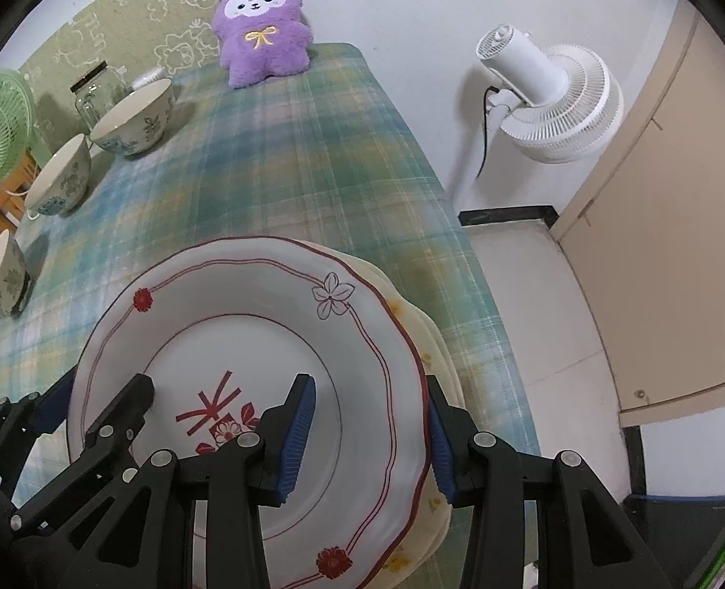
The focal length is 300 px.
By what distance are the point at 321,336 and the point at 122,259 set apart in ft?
0.738

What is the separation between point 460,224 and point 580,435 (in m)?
1.063

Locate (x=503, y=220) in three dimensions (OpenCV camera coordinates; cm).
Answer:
(59.0, -31.5, 112.5)

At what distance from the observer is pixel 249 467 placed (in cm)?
6.9

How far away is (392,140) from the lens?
259 mm

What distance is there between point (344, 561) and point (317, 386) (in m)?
0.077

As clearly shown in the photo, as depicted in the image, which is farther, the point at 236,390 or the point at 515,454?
the point at 236,390

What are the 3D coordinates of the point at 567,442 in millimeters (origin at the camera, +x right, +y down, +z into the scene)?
(724, 512, 768)

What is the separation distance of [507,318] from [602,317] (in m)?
0.447

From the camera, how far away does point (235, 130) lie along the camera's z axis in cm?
27.7

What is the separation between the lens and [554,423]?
801mm

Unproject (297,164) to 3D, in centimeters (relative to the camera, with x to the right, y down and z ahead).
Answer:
(-5.8, -11.7, 24.5)

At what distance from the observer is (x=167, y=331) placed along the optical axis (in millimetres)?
139

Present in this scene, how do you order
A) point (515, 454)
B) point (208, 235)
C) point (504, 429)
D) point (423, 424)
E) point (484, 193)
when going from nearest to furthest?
point (515, 454), point (423, 424), point (504, 429), point (208, 235), point (484, 193)

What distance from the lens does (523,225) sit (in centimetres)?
113.1

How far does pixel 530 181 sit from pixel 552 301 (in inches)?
18.32

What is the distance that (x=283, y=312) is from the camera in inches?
5.60

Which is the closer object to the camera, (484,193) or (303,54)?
(303,54)

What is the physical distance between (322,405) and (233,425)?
4.5cm

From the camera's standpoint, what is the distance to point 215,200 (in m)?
0.230

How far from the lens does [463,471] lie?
0.068 meters

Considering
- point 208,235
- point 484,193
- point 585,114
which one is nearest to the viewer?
point 208,235

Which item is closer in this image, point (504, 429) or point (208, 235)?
point (504, 429)
